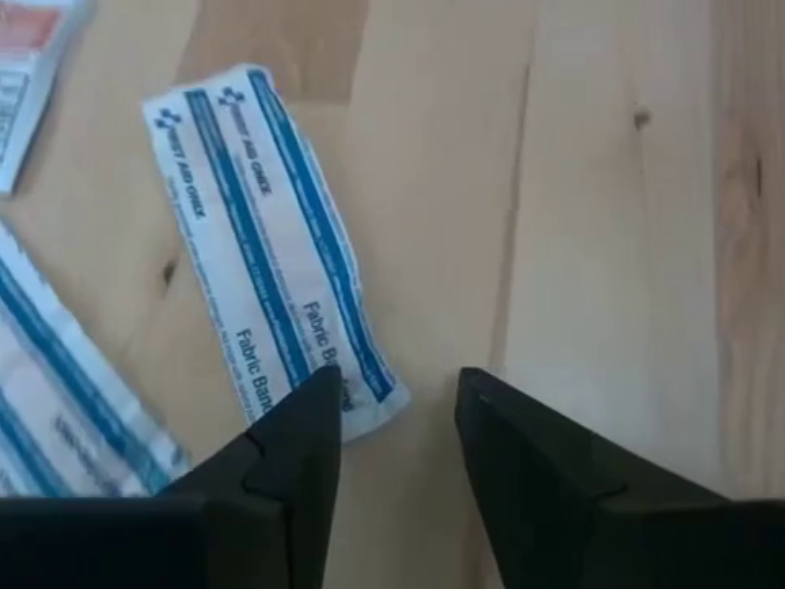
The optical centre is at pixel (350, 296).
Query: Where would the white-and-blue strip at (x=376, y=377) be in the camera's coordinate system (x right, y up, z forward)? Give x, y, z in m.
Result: (0.005, -0.014, 0.097)
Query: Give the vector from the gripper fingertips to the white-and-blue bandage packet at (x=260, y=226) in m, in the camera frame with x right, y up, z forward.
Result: (-0.028, 0.033, -0.003)
